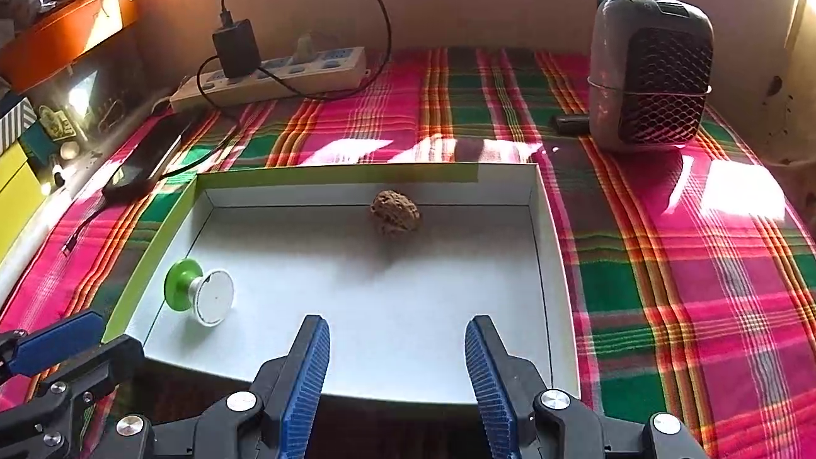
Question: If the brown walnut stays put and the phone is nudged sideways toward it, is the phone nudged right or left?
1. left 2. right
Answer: 2

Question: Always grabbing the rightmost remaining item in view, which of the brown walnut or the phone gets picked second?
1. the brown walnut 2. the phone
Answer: 2

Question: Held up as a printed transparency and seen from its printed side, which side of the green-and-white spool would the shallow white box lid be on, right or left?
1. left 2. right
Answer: 2

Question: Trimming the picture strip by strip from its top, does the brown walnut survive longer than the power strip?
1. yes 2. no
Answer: 1

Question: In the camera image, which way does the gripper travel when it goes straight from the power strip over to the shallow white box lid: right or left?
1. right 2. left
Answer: 1

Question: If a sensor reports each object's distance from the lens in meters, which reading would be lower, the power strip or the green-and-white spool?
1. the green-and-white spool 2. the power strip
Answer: 1

